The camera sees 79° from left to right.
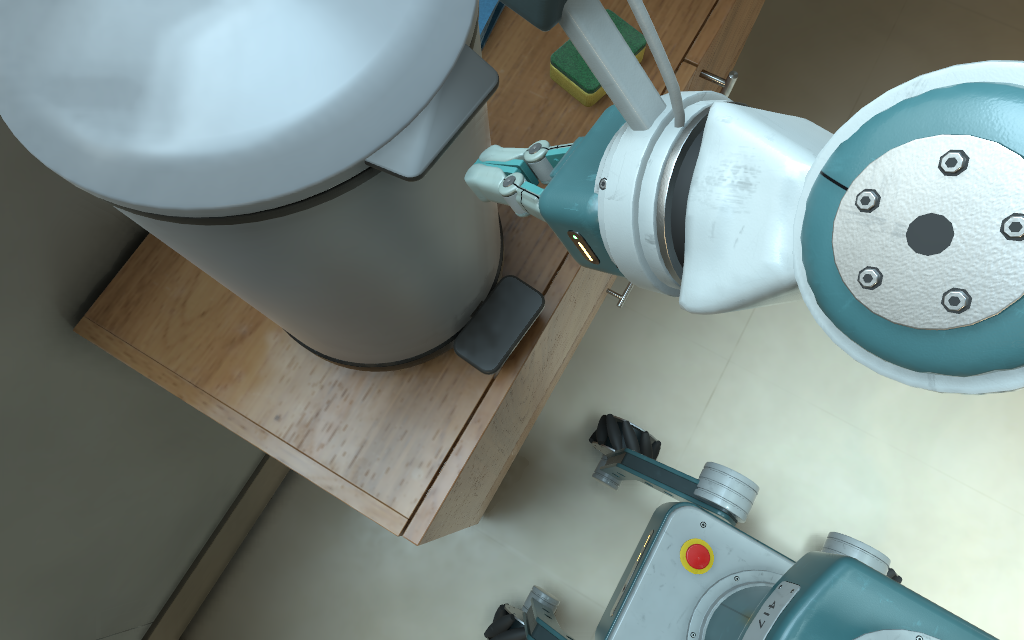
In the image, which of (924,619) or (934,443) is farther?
(934,443)

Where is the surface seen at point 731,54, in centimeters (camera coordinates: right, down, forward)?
(40.9, -49.5, 116.7)

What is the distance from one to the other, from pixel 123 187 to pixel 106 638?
109.1cm

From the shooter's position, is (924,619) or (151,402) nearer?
(924,619)

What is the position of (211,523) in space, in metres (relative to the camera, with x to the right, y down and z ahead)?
(-0.570, 0.386, 1.188)

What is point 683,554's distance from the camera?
88.3 cm

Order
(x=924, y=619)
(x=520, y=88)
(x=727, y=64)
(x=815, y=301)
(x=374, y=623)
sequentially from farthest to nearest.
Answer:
(x=374, y=623) > (x=727, y=64) > (x=520, y=88) > (x=924, y=619) > (x=815, y=301)

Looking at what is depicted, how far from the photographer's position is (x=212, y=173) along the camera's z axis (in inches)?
10.70

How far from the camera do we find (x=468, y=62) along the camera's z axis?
0.30 m

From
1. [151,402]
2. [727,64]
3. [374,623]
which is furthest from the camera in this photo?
[374,623]

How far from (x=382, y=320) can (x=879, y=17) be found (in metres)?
1.81

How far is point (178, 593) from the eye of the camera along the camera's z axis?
3.880 feet

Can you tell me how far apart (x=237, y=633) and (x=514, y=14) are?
1.28 m

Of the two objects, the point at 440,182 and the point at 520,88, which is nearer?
the point at 440,182

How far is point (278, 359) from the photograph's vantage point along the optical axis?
627 millimetres

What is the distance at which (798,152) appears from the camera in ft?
0.53

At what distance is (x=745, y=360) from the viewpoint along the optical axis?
1426mm

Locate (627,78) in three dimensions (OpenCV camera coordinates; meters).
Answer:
(0.035, -0.073, 0.188)

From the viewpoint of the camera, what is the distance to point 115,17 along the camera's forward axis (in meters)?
0.27

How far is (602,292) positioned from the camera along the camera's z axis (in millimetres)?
1201

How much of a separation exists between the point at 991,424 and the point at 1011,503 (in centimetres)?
16.6

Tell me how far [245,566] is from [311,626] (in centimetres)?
19.0

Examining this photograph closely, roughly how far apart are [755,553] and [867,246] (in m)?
0.86
